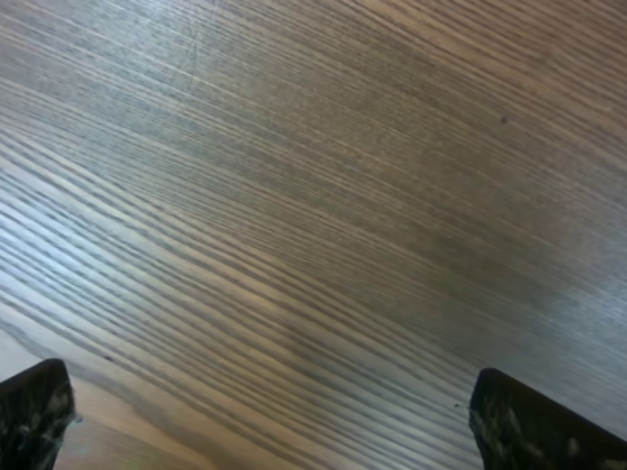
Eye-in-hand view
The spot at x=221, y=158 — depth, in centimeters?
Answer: Close to 20.5 centimeters.
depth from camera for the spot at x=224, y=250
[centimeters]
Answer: That's 21.9 centimeters.
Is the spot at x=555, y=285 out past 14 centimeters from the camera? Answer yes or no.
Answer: Yes.
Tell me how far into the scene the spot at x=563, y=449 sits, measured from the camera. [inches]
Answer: The camera is 2.8 inches from the spot at x=563, y=449.
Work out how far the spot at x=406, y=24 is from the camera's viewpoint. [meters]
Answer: Roughly 0.189 meters from the viewpoint.
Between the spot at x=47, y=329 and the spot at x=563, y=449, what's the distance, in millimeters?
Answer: ~253 millimeters
